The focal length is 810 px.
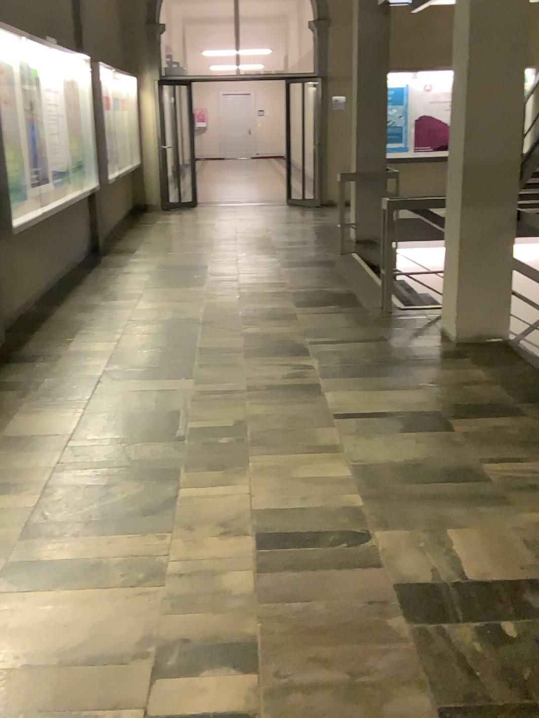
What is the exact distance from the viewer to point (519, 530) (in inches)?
120

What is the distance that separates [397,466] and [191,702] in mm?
1703

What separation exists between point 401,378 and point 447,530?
1802 mm

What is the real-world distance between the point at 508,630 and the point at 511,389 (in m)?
2.29

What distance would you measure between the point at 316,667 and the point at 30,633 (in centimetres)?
88

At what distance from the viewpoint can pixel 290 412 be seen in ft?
14.1

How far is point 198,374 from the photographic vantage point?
4.88m

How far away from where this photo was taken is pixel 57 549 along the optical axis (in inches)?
117

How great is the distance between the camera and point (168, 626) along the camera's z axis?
2.53m

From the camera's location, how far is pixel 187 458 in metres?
3.76

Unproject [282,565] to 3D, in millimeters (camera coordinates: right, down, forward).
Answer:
(46, 720, 2861)

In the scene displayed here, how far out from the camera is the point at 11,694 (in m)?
2.22

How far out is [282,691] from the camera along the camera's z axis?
2.22 m

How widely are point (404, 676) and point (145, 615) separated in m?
0.83

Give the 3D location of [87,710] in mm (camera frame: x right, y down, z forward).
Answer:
(-478, 924, 2163)

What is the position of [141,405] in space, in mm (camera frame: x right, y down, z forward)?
(-698, 251, 4419)

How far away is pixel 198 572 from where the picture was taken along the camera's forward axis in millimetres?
2821
